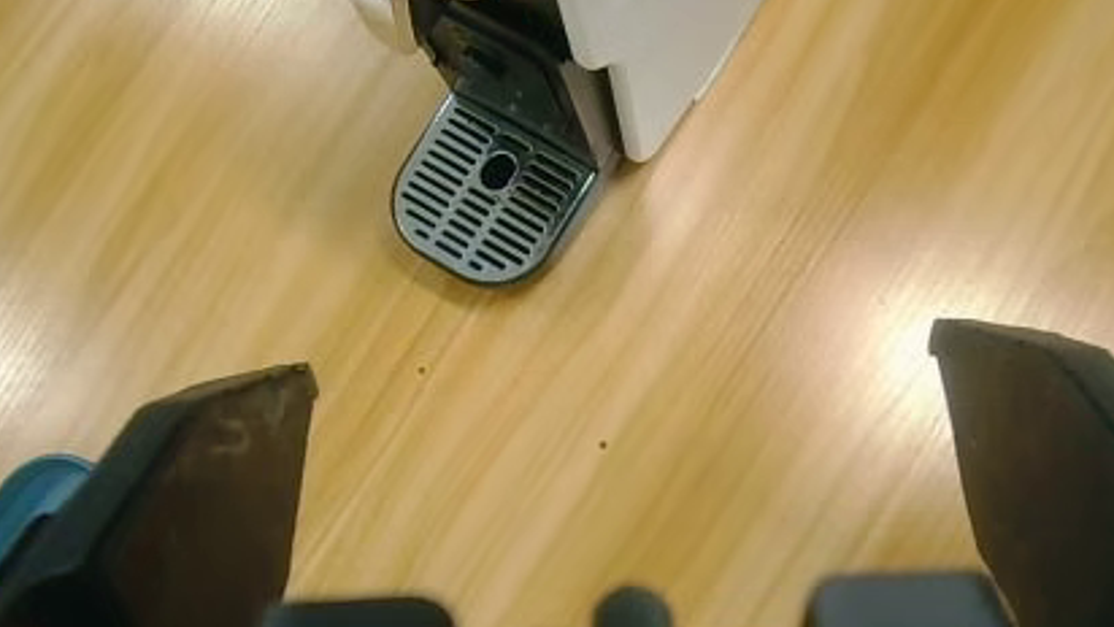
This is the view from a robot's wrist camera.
To fit around the drip tray @ column 485, row 201, the fingers should spread 82 millimeters.
Measured from the camera, the drip tray @ column 485, row 201 is 372 millimeters away.
